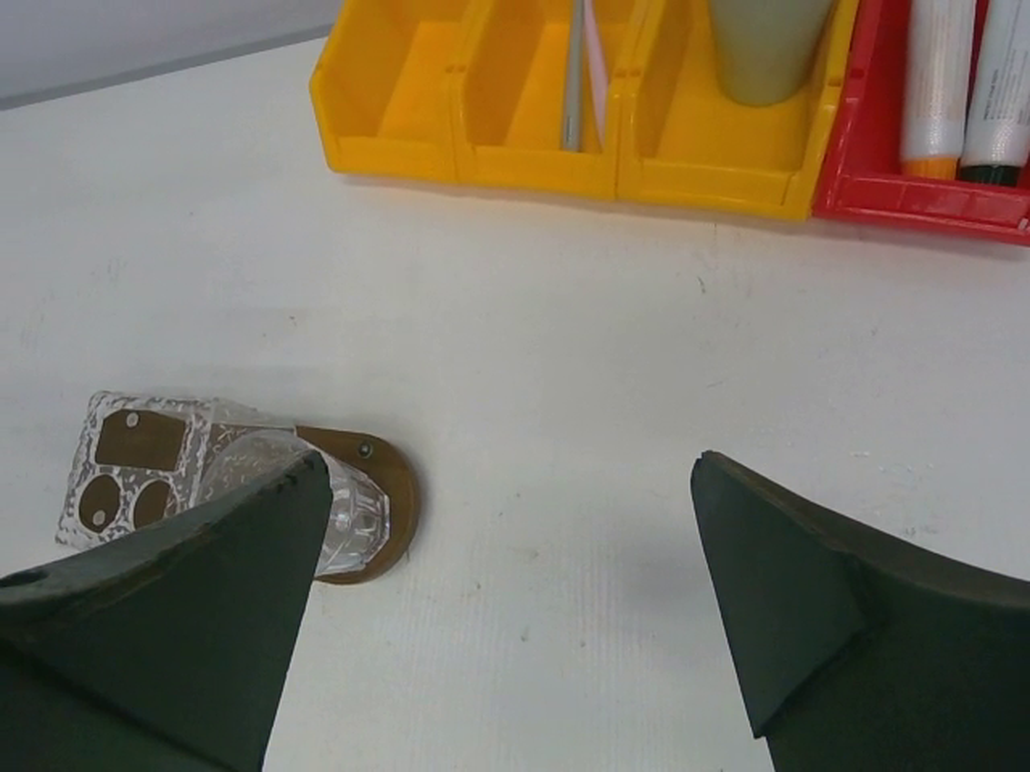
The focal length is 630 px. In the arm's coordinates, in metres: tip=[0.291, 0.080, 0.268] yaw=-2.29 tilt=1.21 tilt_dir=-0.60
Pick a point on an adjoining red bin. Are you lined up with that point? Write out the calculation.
Adjoining red bin: pixel (863, 185)
Going straight down, the gripper lands at: (640, 542)
Offset right in the image ≈ 0.142 m
Offset up in the image ≈ 0.190 m
Image right, in the arm's axes = (cos(yaw), sin(yaw)) = (cos(-2.29), sin(-2.29)) = (-0.659, -0.752)
Image up, in the arm's axes = (-sin(yaw), cos(yaw)) = (0.752, -0.659)
Move = offset right · image right + offset up · image up = 0.142 · (-0.659, -0.752) + 0.190 · (0.752, -0.659) = (0.049, -0.232) m
New position = tip + move = (0.291, 0.080) + (0.049, -0.232) = (0.340, -0.152) m
Length of the move = √(0.049² + (-0.232)²) = 0.237 m
Lined up (within 0.02 m)? 0.237 ≥ 0.02, so no
